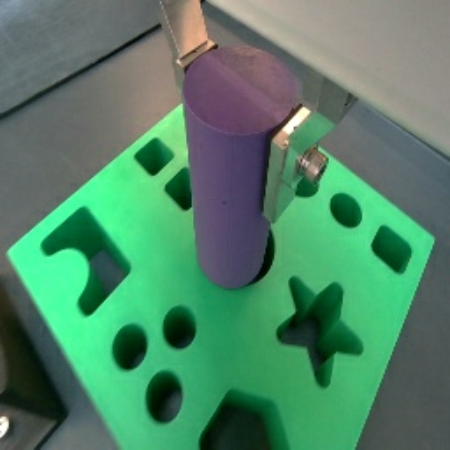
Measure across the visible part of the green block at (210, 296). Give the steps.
Physical size ≈ 25.1 cm
Edge pixels: (34, 230), (388, 363)
Size in the image = √((388 - 34)² + (363 - 230)²) = 378 px
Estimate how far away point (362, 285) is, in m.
0.193
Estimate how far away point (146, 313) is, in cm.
17.7
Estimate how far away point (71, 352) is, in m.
0.164
